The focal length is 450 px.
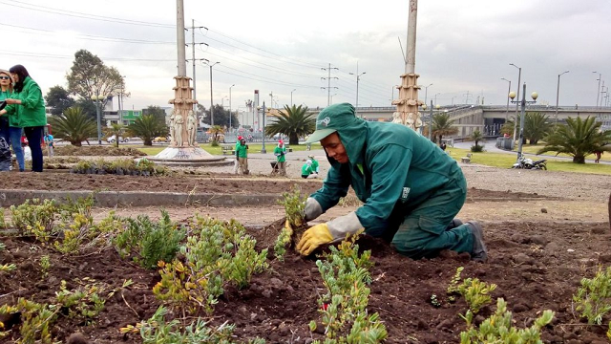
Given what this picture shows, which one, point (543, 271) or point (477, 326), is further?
point (543, 271)

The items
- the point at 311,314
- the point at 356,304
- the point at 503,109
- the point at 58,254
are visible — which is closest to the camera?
the point at 356,304

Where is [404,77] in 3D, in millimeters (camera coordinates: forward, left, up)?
(19531, -4298, 4090)

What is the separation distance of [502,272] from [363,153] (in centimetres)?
108

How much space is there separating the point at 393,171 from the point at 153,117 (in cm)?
3799

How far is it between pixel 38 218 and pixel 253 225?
1716 mm

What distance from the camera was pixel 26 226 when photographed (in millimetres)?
2713

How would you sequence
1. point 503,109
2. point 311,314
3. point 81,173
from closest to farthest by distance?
point 311,314 → point 81,173 → point 503,109

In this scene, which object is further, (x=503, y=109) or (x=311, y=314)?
(x=503, y=109)

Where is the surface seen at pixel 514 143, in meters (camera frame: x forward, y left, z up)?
(44.78, -20.80, 2.81)

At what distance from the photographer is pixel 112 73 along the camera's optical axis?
6812 centimetres

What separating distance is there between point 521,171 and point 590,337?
1825 centimetres

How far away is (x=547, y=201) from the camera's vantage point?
8.30 meters

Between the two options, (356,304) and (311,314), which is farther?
(311,314)

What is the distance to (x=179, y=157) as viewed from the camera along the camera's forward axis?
65.6 ft

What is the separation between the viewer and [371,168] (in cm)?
277

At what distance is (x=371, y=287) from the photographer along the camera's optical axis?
90.0 inches

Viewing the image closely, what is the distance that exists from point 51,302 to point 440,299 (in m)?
1.74

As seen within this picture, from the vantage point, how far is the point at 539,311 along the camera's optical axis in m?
2.07

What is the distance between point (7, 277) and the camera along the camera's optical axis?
2023 mm

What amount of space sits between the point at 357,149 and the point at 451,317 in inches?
43.6

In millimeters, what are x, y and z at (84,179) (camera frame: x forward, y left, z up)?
(6441, 3171, -103)

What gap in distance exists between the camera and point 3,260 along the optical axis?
2203 mm
